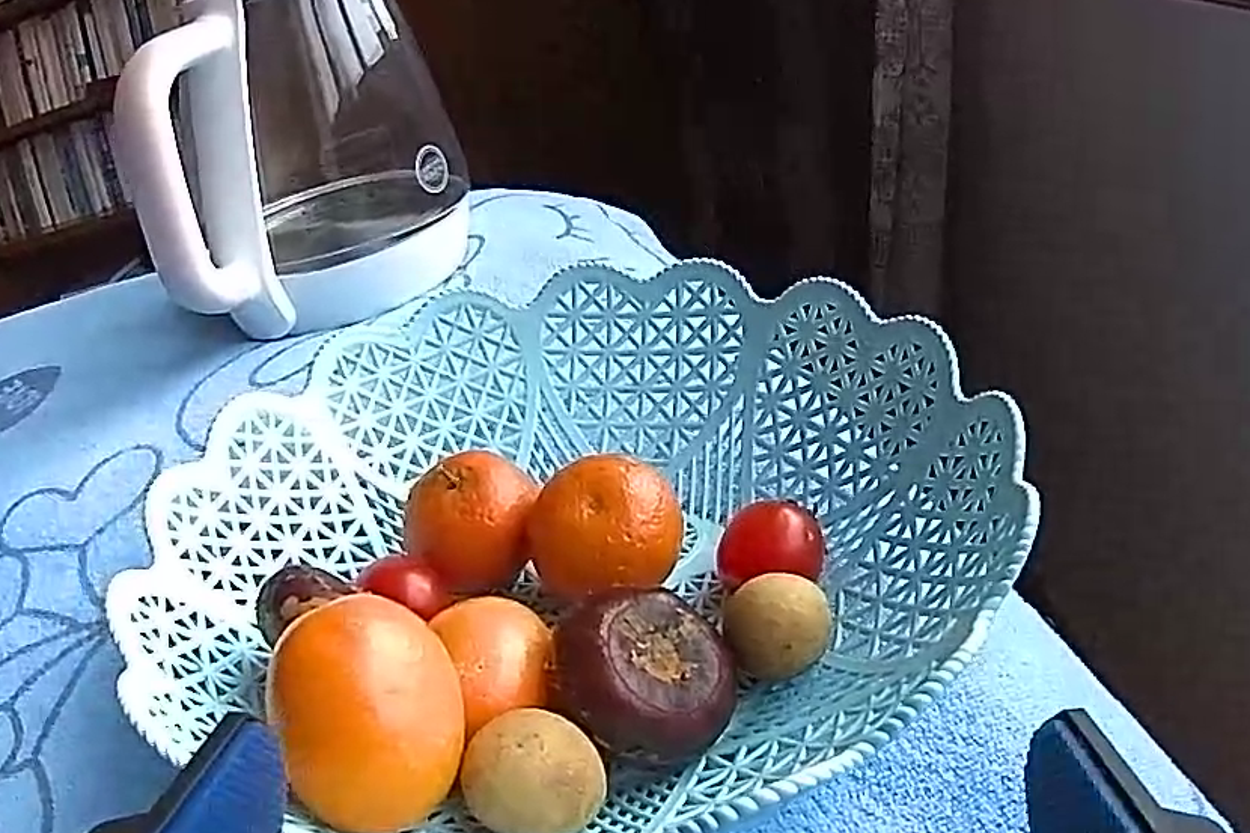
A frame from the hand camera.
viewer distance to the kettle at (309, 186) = 41 cm
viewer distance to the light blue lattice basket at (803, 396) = 27 cm
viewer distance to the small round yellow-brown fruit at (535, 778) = 16 cm
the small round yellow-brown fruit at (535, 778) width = 3 cm
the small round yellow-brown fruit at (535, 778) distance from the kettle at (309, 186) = 34 cm
